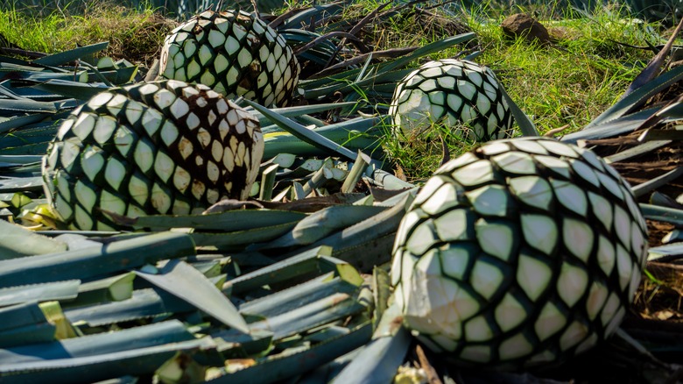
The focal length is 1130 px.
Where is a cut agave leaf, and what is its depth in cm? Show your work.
Location: (219, 220)
Edge pixels: (126, 222), (305, 216)
Apparent span = √((305 - 126)² + (222 - 216)²) = 179 px
Actual span ≈ 42.1 cm
Distance = focal length × actual span / apparent span = 1130 × 42.1 / 179 = 265.8 cm
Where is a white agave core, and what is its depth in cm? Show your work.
Location: (519, 255)
Edge pixels: (395, 295), (642, 216)
Apparent span = √((642 - 395)² + (295 - 216)²) = 259 px
Actual span ≈ 51.1 cm
Distance = focal length × actual span / apparent span = 1130 × 51.1 / 259 = 222.9 cm
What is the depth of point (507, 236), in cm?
219.7
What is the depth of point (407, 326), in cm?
229.4
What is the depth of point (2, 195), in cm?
332.7
